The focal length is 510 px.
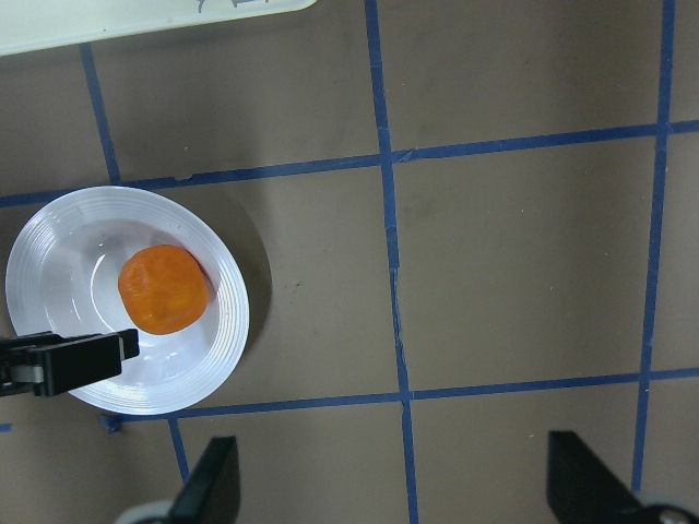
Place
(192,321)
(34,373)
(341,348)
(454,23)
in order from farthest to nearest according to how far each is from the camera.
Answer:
(341,348), (192,321), (454,23), (34,373)

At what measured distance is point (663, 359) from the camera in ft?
1.62

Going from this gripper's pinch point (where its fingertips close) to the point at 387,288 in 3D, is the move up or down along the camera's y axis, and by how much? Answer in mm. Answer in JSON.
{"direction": "up", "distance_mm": 32}

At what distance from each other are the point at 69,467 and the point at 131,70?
427 millimetres

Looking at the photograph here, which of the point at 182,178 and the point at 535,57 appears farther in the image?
the point at 182,178

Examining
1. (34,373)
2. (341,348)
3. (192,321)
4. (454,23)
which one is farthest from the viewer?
(341,348)

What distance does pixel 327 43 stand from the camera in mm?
422

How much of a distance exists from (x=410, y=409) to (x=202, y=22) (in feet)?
1.33

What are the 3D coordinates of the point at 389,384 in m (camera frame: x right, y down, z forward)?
(0.038, 0.124, 0.511)

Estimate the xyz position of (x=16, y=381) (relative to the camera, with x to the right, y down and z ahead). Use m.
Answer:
(-0.200, 0.071, 0.302)

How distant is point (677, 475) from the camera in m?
0.53

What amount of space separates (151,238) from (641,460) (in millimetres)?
539

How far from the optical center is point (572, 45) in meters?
0.41

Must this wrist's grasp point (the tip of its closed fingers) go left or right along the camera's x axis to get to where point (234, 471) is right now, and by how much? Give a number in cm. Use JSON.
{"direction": "left", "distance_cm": 4.5}

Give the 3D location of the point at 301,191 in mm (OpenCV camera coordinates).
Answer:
(-45, -64, 458)

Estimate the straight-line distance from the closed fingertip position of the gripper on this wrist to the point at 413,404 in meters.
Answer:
0.37

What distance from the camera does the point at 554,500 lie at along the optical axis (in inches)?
5.55

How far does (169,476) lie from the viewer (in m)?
0.55

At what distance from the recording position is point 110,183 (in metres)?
0.46

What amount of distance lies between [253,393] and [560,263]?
326mm

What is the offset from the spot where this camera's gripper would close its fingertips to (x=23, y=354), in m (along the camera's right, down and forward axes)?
(-0.207, -0.003, 0.141)

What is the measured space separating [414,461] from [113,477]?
330mm

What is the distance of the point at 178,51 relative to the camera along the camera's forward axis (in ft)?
1.40

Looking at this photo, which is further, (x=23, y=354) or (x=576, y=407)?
(x=576, y=407)

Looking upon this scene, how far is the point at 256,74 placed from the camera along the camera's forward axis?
0.43 metres

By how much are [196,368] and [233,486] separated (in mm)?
367

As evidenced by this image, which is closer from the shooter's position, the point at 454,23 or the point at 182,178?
the point at 454,23
